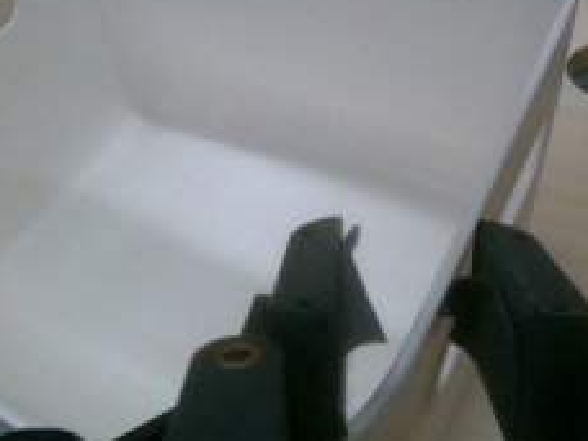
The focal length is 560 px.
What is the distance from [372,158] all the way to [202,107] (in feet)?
0.338

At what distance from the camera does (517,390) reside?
0.070 m

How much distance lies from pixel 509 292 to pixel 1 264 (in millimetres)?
286

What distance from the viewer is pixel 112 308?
0.275 metres

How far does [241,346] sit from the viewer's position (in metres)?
0.071

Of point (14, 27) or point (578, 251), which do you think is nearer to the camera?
point (578, 251)

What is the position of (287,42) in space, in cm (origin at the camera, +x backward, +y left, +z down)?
(-27.2, 0.2, -8.5)

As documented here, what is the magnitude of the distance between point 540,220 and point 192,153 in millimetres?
187

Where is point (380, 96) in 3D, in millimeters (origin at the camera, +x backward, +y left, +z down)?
(-261, -41, -58)

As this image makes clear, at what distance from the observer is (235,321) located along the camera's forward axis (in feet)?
0.841

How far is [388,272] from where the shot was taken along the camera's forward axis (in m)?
0.253

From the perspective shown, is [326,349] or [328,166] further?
[328,166]

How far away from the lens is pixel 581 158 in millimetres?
270

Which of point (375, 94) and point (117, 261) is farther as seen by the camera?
point (117, 261)

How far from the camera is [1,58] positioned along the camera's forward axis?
11.20 inches

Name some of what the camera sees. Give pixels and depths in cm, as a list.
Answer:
- bin (199, 47): 30.4 cm

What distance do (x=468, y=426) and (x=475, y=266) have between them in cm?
14.3

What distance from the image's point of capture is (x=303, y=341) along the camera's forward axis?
7.3cm
